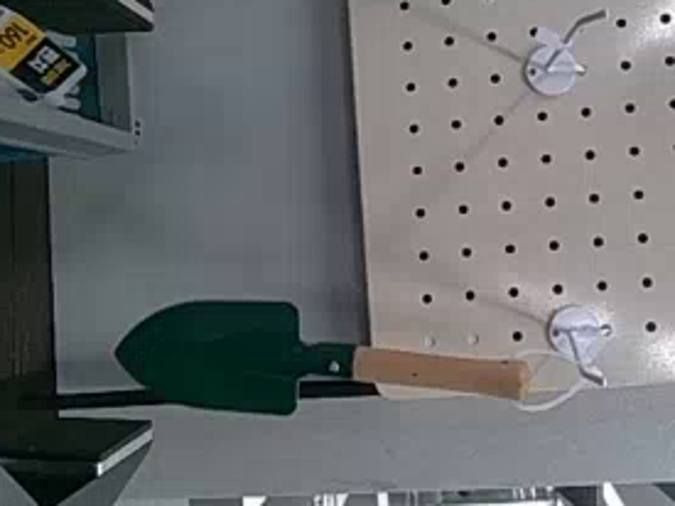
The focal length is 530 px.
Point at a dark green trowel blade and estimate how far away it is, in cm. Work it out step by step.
Position in the image: (217, 352)
Opposite edges: (119, 358), (315, 358)
Size in the image = 315 − 119 = 196 px
Real size ≈ 10.1 cm
Distance from the camera = focal length × real size ÷ size in the image = 530 × 10.1 ÷ 196 = 27.3 cm
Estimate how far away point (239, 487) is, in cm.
39.7
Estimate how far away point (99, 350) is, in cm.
41.1
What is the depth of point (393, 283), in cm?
36.1
